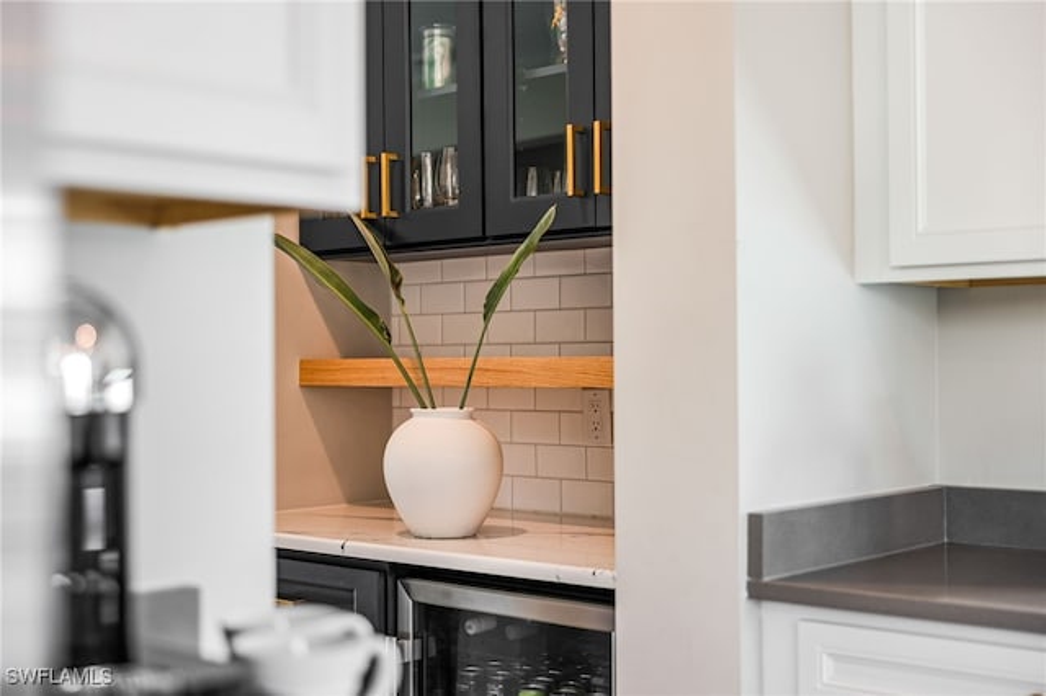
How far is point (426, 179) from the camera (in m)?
3.125
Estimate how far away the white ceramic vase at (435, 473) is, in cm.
281.4
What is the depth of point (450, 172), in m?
3.078
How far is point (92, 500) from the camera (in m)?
1.169
